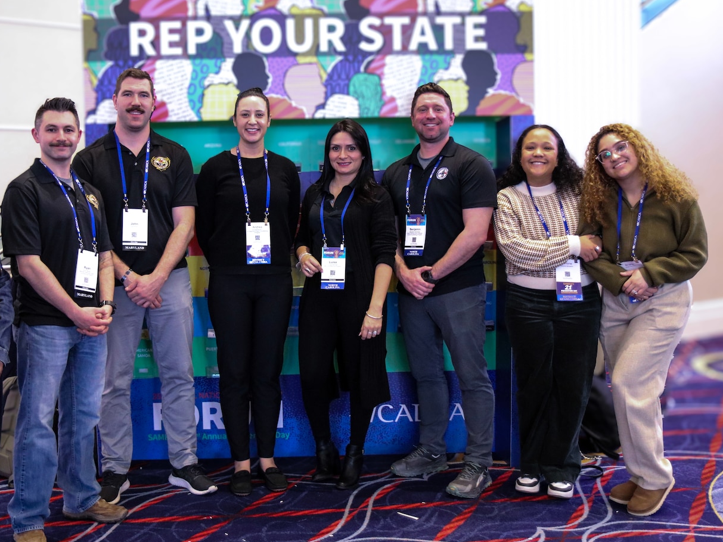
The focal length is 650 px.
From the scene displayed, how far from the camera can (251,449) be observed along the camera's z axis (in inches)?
133

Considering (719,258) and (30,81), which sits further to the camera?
(719,258)

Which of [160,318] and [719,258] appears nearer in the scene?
[160,318]

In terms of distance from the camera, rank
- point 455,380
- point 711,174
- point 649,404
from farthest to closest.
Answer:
1. point 711,174
2. point 455,380
3. point 649,404

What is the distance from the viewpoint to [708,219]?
714cm

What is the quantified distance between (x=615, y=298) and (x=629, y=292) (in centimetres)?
13

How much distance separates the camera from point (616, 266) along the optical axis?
2.73m

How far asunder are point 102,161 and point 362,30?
4.80ft

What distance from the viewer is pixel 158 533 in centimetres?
250

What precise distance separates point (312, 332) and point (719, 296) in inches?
238

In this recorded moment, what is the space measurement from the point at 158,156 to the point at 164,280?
553mm

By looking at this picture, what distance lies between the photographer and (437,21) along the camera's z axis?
10.9 feet

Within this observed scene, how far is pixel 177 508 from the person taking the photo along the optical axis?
2.75 m

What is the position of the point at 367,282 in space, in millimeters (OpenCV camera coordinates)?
(24, 49, 2896)

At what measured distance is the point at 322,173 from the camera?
301 centimetres

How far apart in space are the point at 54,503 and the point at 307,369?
4.12 ft

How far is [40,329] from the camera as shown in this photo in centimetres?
223

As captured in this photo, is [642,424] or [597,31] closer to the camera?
[642,424]

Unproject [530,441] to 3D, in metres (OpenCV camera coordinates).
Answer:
(0.74, 0.75, 2.93)

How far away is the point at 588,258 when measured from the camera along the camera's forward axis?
9.11 ft

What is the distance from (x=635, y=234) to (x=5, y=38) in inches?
218

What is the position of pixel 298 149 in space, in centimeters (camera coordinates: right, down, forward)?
(-34, -65, 344)

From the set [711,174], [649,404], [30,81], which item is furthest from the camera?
[711,174]
